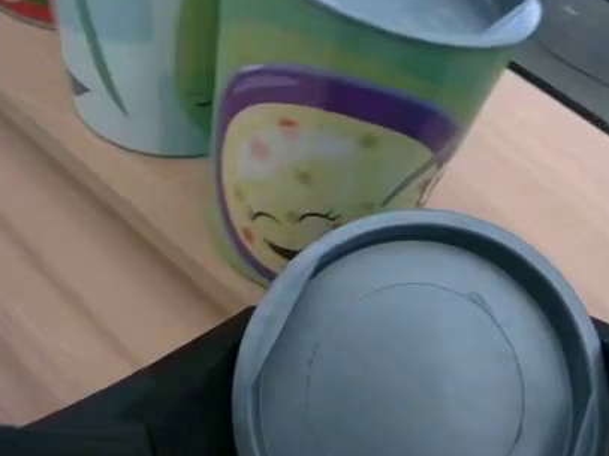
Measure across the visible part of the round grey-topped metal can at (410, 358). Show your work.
True span ≈ 6.2 cm
Edges: (238, 358), (600, 358)
Apparent span = 600 - 238 = 362 px
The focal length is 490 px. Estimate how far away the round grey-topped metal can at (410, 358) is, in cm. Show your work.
Distance = focal length * true span / apparent span = 490 * 6.2 / 362 = 8.4 cm
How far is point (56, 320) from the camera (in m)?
0.164
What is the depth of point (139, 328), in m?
0.170
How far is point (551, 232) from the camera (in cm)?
19.7
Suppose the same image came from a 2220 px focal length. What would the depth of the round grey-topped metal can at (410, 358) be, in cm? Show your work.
Distance = focal length * true span / apparent span = 2220 * 6.2 / 362 = 38.0 cm
